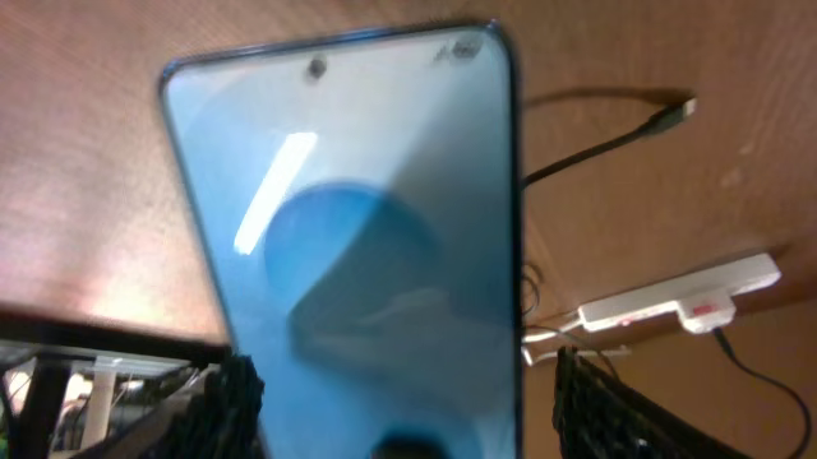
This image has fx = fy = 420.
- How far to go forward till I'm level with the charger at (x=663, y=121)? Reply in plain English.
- The gripper's remaining advance to be level with the charger at (x=663, y=121) is 14.9 centimetres.
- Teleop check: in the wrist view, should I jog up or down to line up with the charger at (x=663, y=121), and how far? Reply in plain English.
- The tool-frame vertical offset from the gripper line to the charger at (x=663, y=121) comes out to 2.9 centimetres up.
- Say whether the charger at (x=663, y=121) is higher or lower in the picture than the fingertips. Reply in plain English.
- In the picture, the charger at (x=663, y=121) appears higher than the fingertips.
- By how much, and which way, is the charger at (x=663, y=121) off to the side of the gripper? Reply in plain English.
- Measured sideways from the fingers, the position of the charger at (x=663, y=121) is 13.4 centimetres right.
